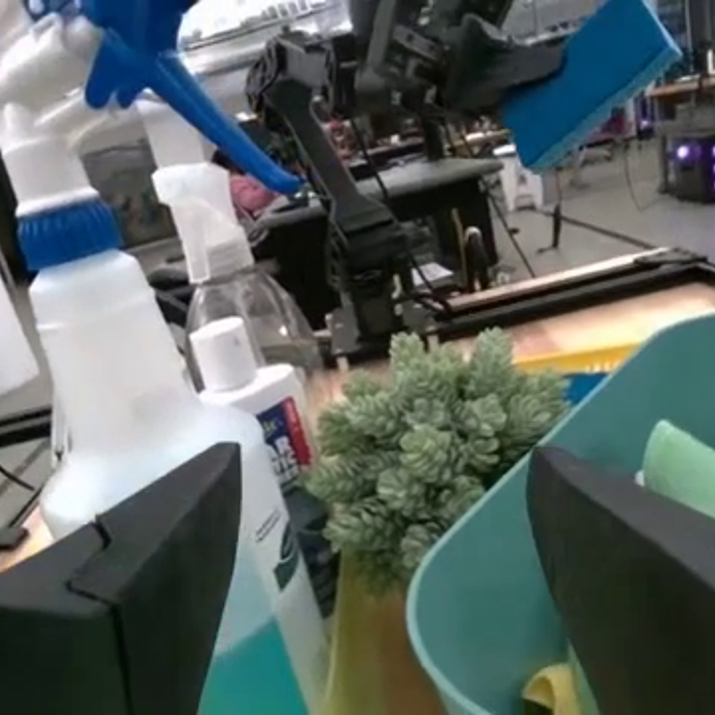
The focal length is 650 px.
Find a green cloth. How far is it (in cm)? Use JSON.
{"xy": [694, 475], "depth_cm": 23.4}
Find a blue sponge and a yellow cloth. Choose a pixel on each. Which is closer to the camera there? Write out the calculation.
Blue sponge: pixel (618, 52), depth ≈ 37.6 cm
Yellow cloth: pixel (553, 686), depth ≈ 23.0 cm
Compare the depths: 23.0 < 37.6
Answer: yellow cloth
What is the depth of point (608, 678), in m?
0.081
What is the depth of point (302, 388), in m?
0.330
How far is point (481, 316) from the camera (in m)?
0.769
